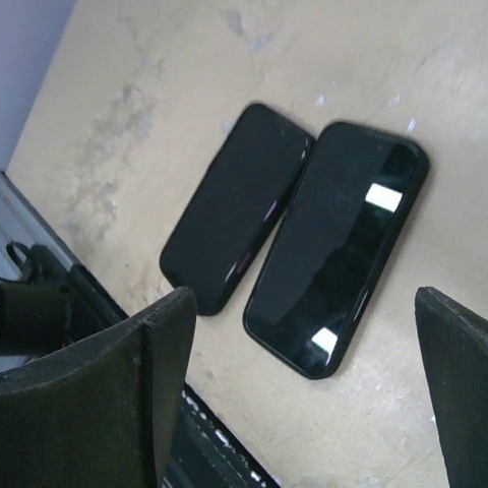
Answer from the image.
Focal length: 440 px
How far ahead, along the approach direction, is the phone near (366, 172) from the gripper fingers? Answer in cm. Reply in plain English. Around 11.8 cm to go.
left or right of the jaws: the phone near (366, 172)
Reply in plain English. My answer: right.
